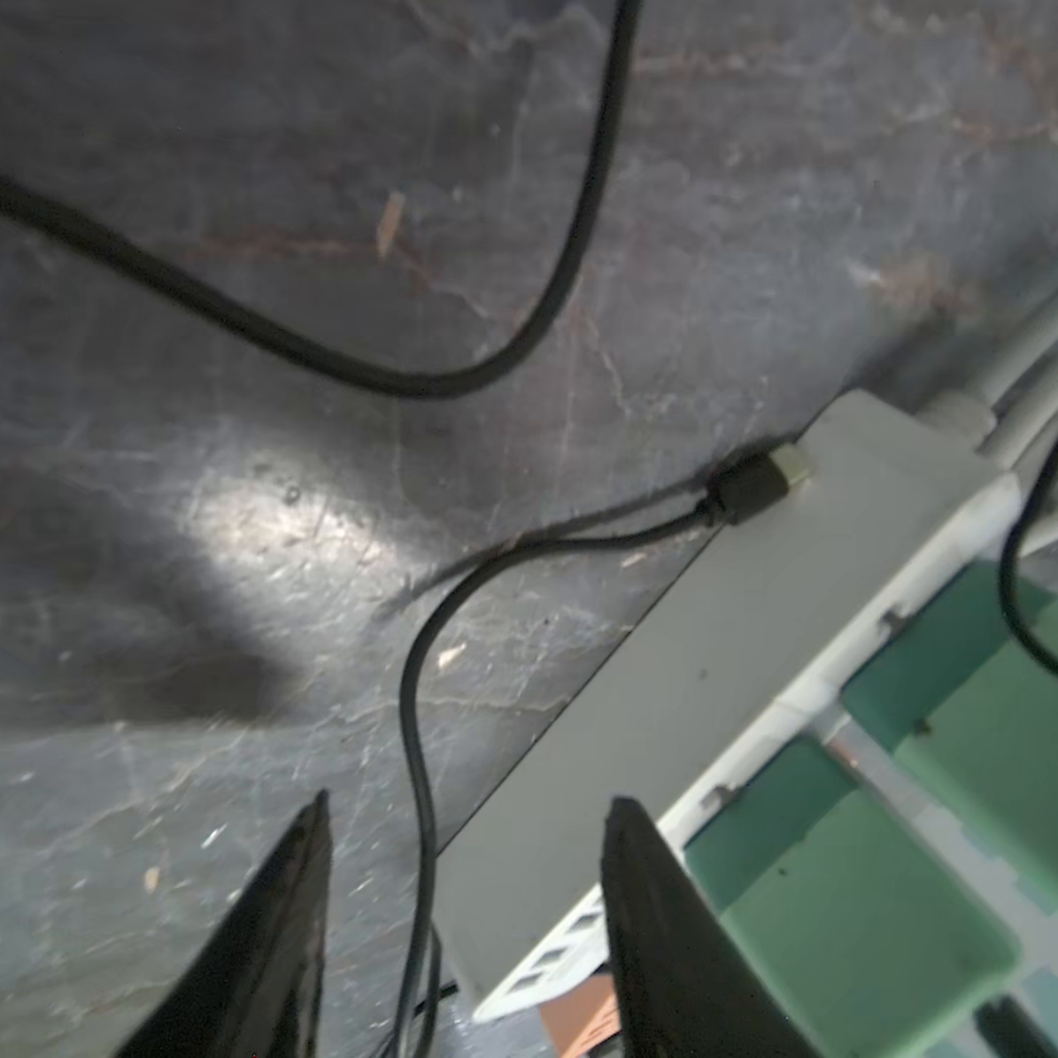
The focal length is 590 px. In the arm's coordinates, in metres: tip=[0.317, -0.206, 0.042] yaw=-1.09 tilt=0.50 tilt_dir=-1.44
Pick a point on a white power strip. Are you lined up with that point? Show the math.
White power strip: at (756, 658)
Going straight down, the gripper lands at: (406, 728)
Offset right in the picture ≈ 0.067 m
Offset up in the picture ≈ 0.005 m
Picture right, in the arm's axes = (cos(yaw), sin(yaw)) = (cos(-1.09), sin(-1.09)) = (0.462, -0.887)
Picture up, in the arm's axes = (-sin(yaw), cos(yaw)) = (0.887, 0.462)
Move = offset right * picture right + offset up * picture up = 0.067 * (0.462, -0.887) + 0.005 * (0.887, 0.462) = (0.035, -0.057) m
Target = tip + move = (0.317, -0.206) + (0.035, -0.057) = (0.352, -0.263) m
Length of the move = sqrt(0.035^2 + (-0.057)^2) = 0.067 m
Lined up (within 0.02 m)? 0.067 >= 0.02, so no
